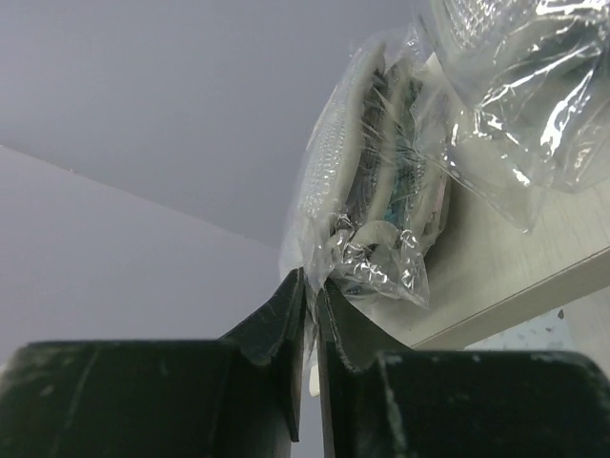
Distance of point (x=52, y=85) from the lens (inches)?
about 19.1 in

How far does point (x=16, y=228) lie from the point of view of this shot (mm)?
about 522 mm

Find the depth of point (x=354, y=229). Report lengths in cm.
about 13.0 cm

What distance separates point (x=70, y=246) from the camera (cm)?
about 53.8 cm

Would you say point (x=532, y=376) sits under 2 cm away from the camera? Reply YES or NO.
NO

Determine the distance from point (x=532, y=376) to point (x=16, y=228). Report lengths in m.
about 0.656 m

